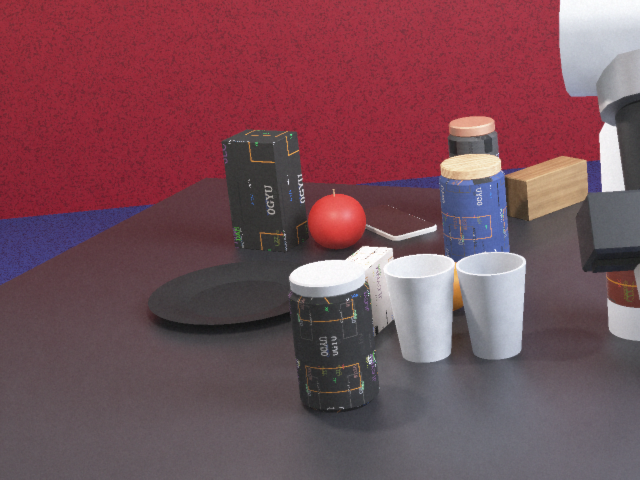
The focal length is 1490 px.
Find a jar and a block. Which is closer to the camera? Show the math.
Jar: pixel (473, 206), depth: about 195.5 cm
Block: pixel (546, 187), depth: about 215.7 cm
Compare the depths: 195.5 < 215.7
Answer: jar
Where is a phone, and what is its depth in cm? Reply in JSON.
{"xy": [396, 223], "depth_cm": 217.8}
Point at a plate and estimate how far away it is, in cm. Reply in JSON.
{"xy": [226, 293], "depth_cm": 197.7}
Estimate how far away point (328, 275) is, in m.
1.569
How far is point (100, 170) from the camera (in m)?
5.278
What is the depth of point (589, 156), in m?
5.248
